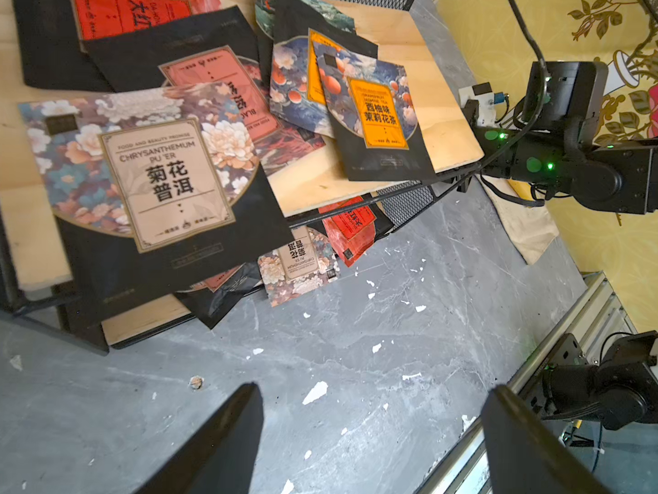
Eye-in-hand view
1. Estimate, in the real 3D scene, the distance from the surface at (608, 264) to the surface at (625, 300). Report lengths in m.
0.075 m
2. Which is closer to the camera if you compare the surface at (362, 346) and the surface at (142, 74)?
the surface at (142, 74)
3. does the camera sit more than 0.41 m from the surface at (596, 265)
yes
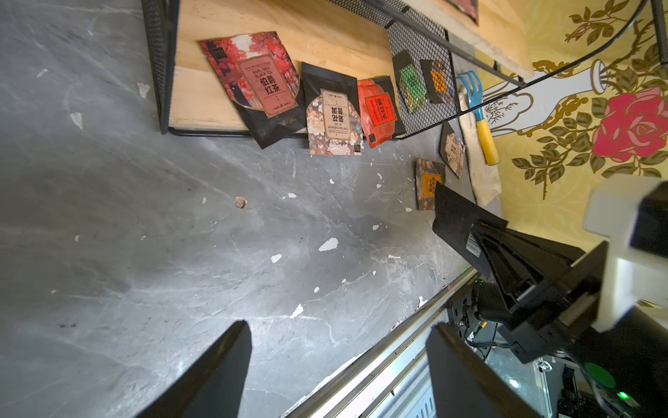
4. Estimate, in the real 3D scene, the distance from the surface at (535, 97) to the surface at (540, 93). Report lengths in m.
0.011 m
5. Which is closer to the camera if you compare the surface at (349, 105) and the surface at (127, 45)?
the surface at (127, 45)
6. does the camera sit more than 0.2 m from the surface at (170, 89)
no
